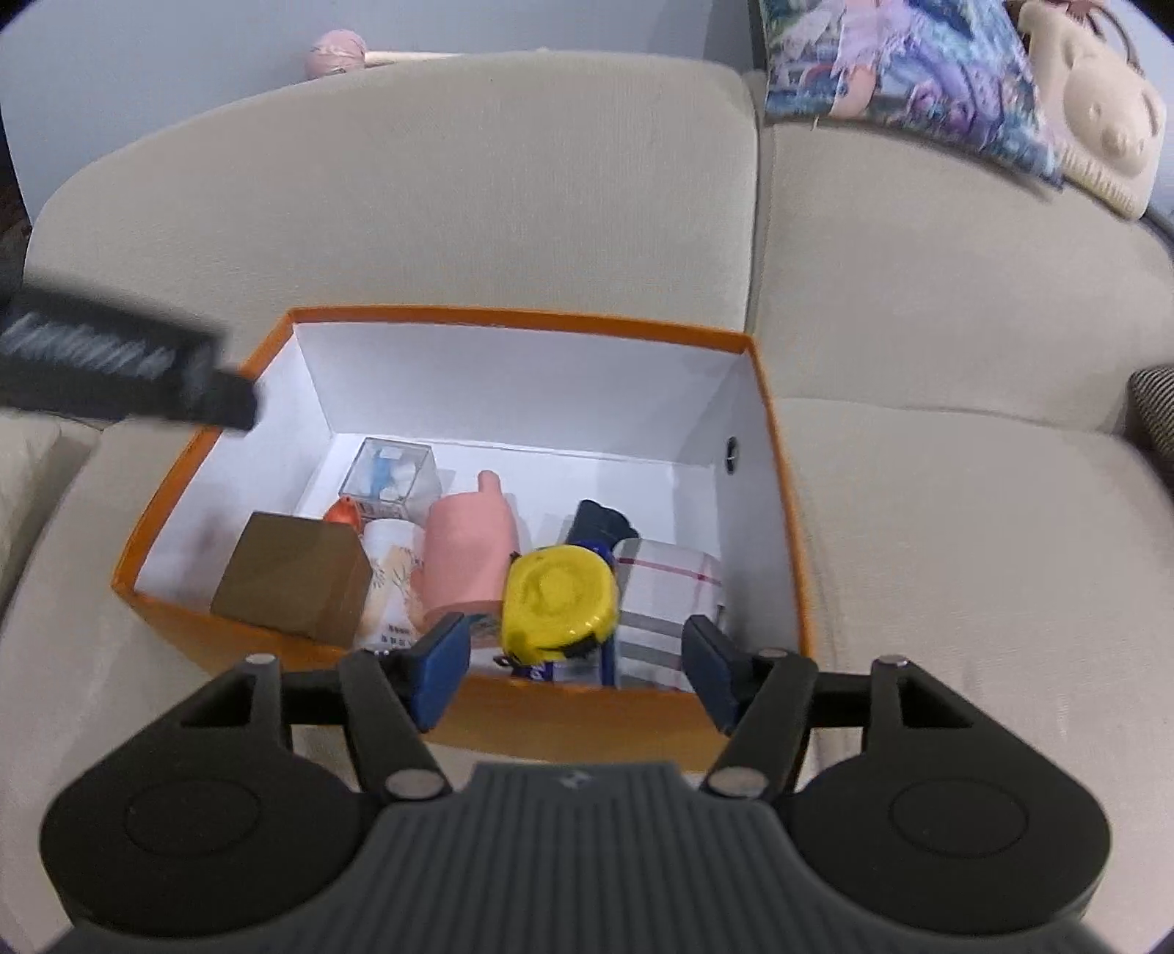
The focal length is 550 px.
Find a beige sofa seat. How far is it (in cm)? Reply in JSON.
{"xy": [954, 528], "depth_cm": 36.1}
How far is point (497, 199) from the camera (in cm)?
40.9
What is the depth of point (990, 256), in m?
0.394
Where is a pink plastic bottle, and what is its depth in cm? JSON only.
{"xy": [467, 551], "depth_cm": 27.0}
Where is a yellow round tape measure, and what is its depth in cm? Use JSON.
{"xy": [560, 602], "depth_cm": 23.1}
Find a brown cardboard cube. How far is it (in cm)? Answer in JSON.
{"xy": [294, 580], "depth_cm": 21.2}
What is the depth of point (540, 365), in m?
0.324
